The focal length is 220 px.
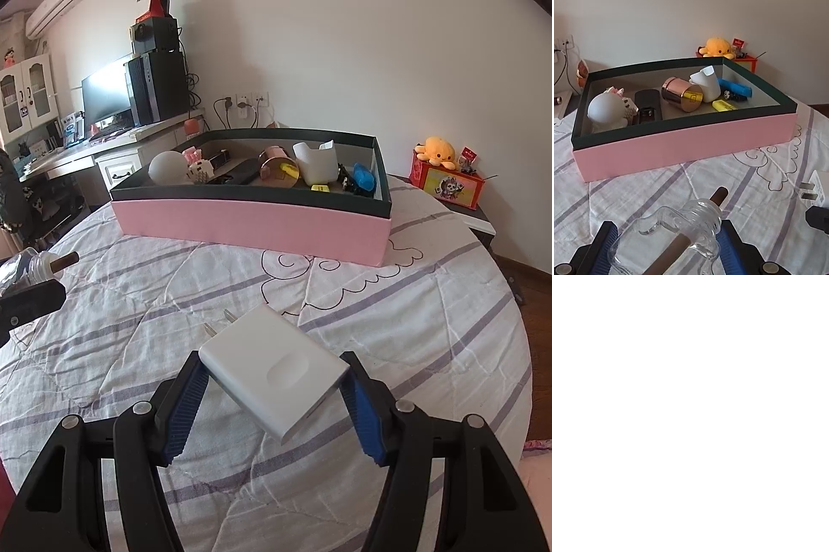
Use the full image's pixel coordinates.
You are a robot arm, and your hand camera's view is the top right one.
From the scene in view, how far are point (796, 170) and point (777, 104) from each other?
10.8cm

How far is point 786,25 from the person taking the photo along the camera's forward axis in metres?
1.436

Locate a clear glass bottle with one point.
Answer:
(670, 255)

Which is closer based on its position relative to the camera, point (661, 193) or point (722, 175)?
point (661, 193)

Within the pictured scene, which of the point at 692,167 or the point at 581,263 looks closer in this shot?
the point at 581,263

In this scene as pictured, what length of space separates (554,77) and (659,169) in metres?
1.239

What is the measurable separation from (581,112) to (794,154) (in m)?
0.280

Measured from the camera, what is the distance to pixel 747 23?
135.3 centimetres

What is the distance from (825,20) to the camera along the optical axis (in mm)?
1489

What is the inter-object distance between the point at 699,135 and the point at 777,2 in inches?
62.57

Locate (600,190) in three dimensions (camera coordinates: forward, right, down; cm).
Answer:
(21.9, -9.7, 5.5)

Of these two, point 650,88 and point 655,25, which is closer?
point 650,88

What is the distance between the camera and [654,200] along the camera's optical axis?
0.210 metres

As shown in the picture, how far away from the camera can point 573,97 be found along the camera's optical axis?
47.14 inches

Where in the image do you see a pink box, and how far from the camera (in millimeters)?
(688, 144), 248 millimeters

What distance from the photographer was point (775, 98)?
31.7 centimetres

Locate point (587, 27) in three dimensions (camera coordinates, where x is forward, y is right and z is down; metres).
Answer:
(1.061, -0.563, -0.655)

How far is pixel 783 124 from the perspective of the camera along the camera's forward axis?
0.281 meters

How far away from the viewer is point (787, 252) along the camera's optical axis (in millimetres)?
164
